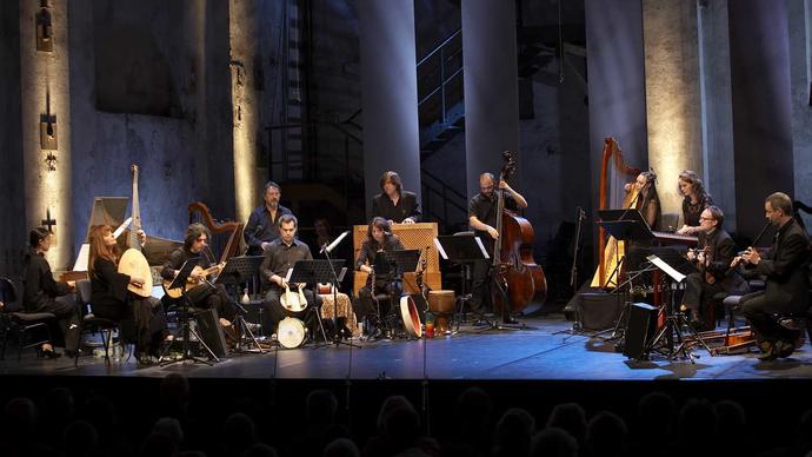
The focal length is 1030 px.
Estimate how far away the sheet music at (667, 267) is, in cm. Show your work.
Opposite edges: (648, 256), (683, 280)
Real size ≈ 34.1 cm
Size in the image = √((683 − 648)² + (280 − 256)²) = 42 px
Depth = focal length × real size / size in the image = 1030 × 34.1 / 42 = 836.3 cm
